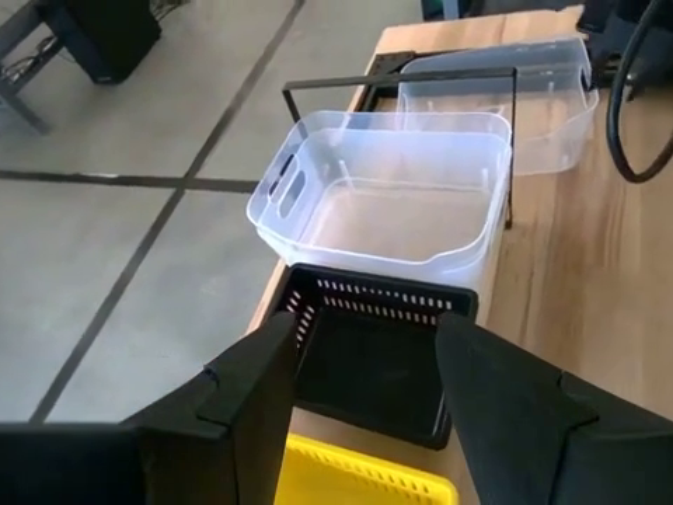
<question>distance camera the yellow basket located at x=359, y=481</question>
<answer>roughly 33.7 centimetres</answer>
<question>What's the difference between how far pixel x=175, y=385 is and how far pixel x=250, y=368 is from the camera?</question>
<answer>roughly 140.0 centimetres</answer>
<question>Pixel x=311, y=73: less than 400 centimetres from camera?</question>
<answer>yes</answer>
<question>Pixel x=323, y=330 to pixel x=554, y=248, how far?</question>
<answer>roughly 24.0 centimetres</answer>
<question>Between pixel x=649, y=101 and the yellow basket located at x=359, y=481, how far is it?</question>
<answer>roughly 51.1 centimetres</answer>
